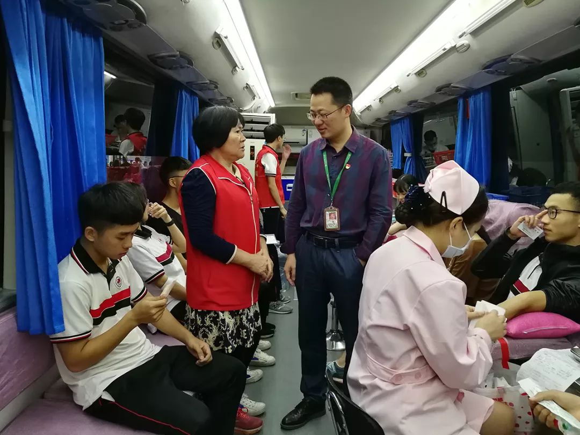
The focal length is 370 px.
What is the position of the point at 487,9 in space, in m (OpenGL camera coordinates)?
(1.40, 1.47, -2.62)

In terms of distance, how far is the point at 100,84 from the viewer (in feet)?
6.77

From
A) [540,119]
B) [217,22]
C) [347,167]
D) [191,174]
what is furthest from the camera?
[540,119]

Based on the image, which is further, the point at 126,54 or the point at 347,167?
the point at 126,54

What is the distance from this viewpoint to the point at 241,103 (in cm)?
532

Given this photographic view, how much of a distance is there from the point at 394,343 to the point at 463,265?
6.06 ft

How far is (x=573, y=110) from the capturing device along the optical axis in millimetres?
3488

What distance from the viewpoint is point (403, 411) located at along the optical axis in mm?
1178

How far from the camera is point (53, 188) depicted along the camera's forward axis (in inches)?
66.4

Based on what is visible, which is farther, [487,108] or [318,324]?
[487,108]

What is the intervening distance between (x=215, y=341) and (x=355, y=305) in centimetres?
77

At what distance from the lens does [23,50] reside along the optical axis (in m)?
1.42

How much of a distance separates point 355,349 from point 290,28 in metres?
3.36

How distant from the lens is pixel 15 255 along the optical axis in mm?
1550

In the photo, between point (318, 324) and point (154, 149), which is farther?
point (154, 149)

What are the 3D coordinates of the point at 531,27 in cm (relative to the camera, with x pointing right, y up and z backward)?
(163, 129, -251)

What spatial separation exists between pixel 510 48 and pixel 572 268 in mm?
1826

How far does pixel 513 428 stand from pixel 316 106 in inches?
68.6

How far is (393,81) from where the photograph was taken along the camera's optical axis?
4.99m

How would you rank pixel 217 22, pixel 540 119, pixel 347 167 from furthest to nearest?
pixel 540 119, pixel 217 22, pixel 347 167

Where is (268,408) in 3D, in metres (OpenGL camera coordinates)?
(-0.14, -1.21, -2.34)

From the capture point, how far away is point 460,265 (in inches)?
109

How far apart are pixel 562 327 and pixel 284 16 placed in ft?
10.6
